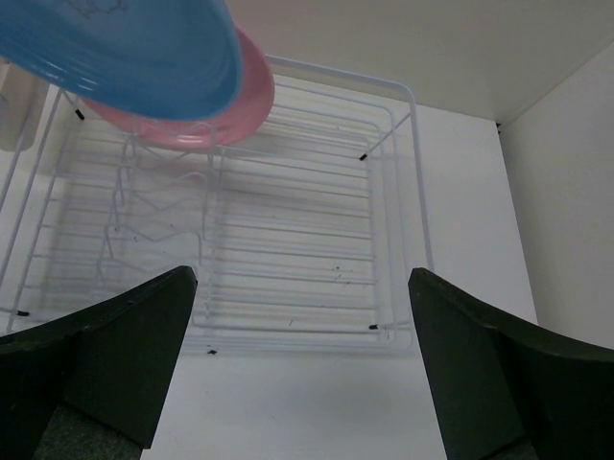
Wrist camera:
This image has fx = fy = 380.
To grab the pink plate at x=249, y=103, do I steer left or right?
left
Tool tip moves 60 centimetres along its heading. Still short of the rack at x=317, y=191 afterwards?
no
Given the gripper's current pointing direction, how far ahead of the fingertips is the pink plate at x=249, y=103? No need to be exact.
0.27 metres
